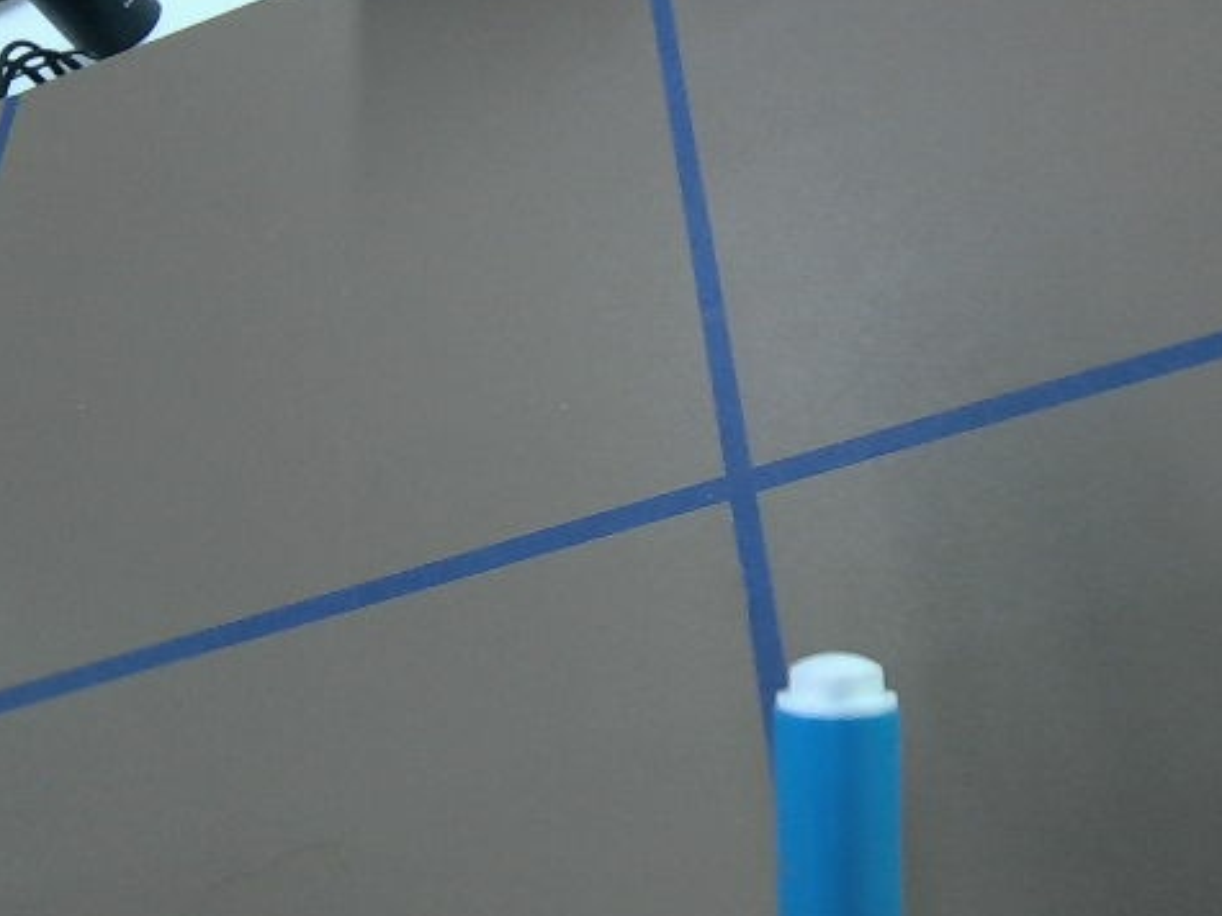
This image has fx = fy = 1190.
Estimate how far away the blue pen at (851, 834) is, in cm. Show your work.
Physical span ≈ 1.4 cm
Edge pixels: (778, 836), (899, 834)
Span in the image = sqrt((899 - 778)^2 + (836 - 834)^2) = 121 px
Distance from the camera = focal length * physical span / span in the image = 1190 * 1.4 / 121 = 13.8 cm
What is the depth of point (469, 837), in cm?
40.1
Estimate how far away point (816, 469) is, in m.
0.440
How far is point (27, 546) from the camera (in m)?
0.542
